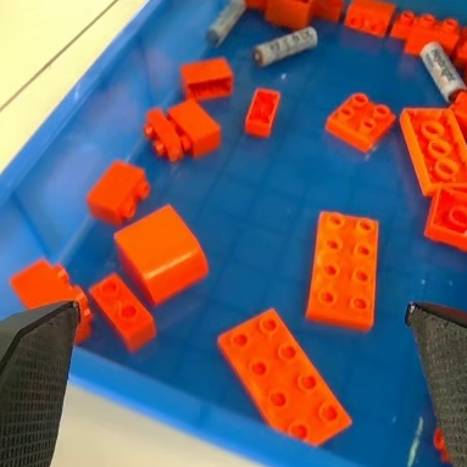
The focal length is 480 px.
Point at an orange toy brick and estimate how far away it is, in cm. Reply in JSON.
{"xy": [293, 398], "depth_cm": 20.1}
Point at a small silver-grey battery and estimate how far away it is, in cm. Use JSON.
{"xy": [279, 48], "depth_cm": 31.5}
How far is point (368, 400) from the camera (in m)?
0.210
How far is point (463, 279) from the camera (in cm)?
23.9
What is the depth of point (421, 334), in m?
0.099
